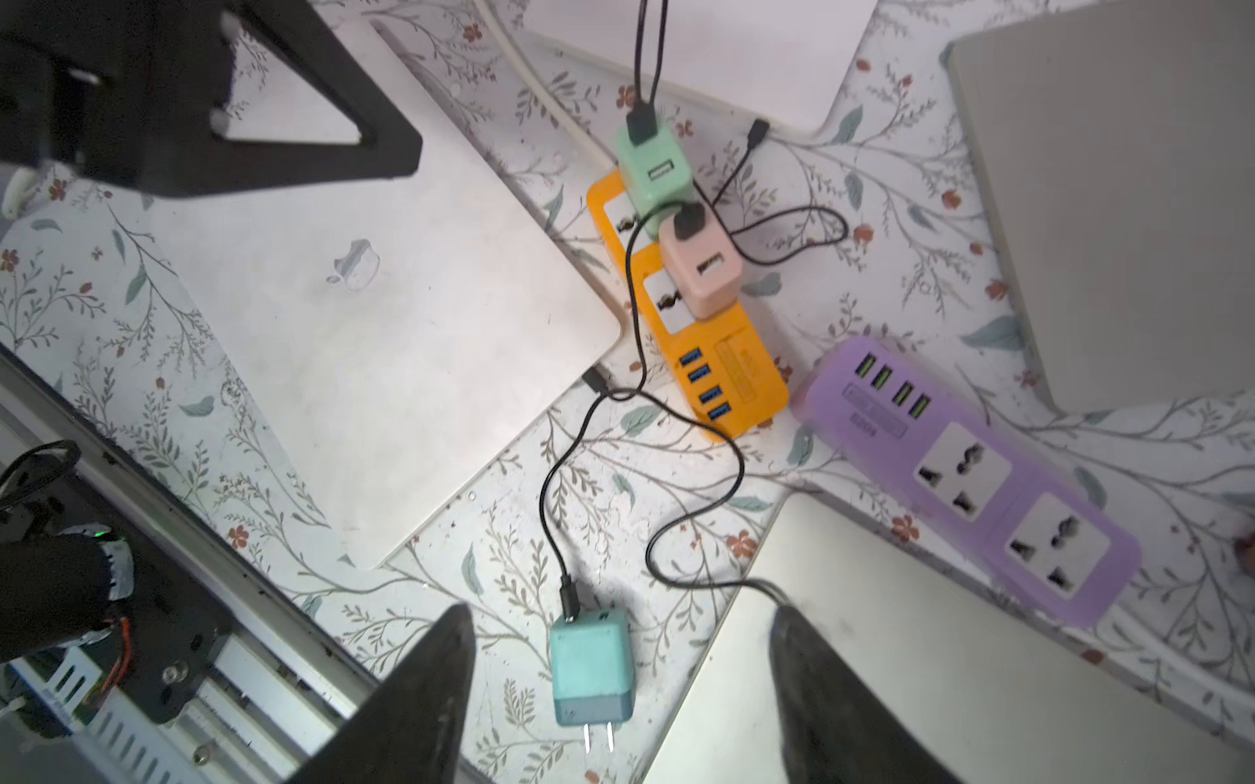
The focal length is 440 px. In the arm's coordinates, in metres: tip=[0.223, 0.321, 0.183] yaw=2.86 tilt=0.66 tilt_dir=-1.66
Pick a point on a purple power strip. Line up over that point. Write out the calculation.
Purple power strip: at (965, 463)
Going straight down, the gripper lands at: (667, 533)
Error right in the picture: about 0.149 m
Error up in the picture: about 0.037 m
Picture right, in the arm's axes = (cos(yaw), sin(yaw)) = (cos(2.86), sin(2.86)) = (-0.961, 0.278)
Picture up, in the arm's axes = (-sin(yaw), cos(yaw)) = (-0.278, -0.961)
Move = error right * picture right + error up * picture up = 0.149 * (-0.961, 0.278) + 0.037 * (-0.278, -0.961) = (-0.153, 0.006) m
Target = tip + move = (0.223, 0.321) + (-0.153, 0.006) = (0.070, 0.327) m
Length of the move = sqrt((-0.153)^2 + 0.006^2) = 0.153 m
Lined up already (within 0.02 m)? 0.153 >= 0.02, so no
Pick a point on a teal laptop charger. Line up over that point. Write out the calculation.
Teal laptop charger: at (591, 669)
Going straight down, the gripper lands at: (667, 533)
Error right in the picture: about -0.040 m
Error up in the picture: about -0.064 m
Picture right, in the arm's axes = (cos(yaw), sin(yaw)) = (cos(2.86), sin(2.86)) = (-0.961, 0.278)
Picture up, in the arm's axes = (-sin(yaw), cos(yaw)) = (-0.278, -0.961)
Move = error right * picture right + error up * picture up = -0.040 * (-0.961, 0.278) + (-0.064) * (-0.278, -0.961) = (0.056, 0.050) m
Target = tip + move = (0.223, 0.321) + (0.056, 0.050) = (0.279, 0.371) m
Length of the move = sqrt(0.056^2 + 0.050^2) = 0.075 m
Lined up already (within 0.02 m)? 0.075 >= 0.02, so no
